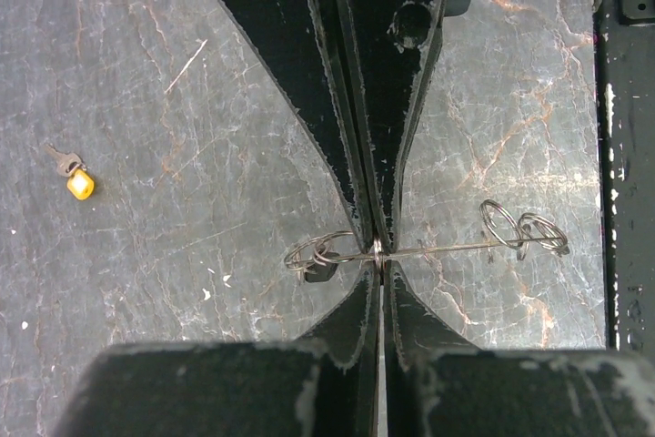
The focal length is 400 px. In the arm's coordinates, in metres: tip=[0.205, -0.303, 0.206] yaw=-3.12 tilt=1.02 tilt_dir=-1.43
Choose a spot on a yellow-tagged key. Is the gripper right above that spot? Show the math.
Yellow-tagged key: pixel (79, 182)
Where the gripper would land: (427, 269)
Error right in the image: about -0.344 m
Error up in the image: about 0.087 m
Image right, in the arm's axes = (cos(yaw), sin(yaw)) = (cos(-3.12), sin(-3.12)) = (-1.000, -0.022)
Image up, in the arm's axes = (-sin(yaw), cos(yaw)) = (0.022, -1.000)
Move = error right * image right + error up * image up = -0.344 * (-1.000, -0.022) + 0.087 * (0.022, -1.000) = (0.346, -0.079) m
New position = tip + move = (0.205, -0.303) + (0.346, -0.079) = (0.551, -0.382) m
Distance to move = sqrt(0.346^2 + (-0.079)^2) = 0.355 m
Lined up (within 0.02 m)? 0.355 >= 0.02, so no
